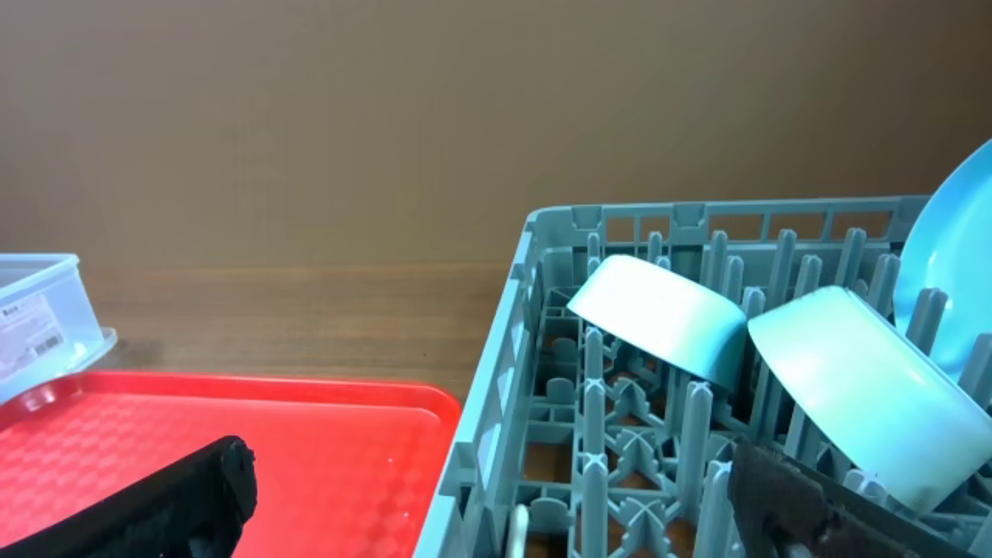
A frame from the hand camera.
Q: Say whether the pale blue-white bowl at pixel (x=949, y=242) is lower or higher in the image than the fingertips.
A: higher
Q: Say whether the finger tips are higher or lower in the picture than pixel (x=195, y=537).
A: higher
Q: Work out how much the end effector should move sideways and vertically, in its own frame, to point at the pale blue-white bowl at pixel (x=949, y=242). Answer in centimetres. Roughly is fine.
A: 33 centimeters right; 5 centimeters down
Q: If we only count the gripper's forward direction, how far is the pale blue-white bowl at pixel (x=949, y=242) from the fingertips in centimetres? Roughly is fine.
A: ~26 centimeters
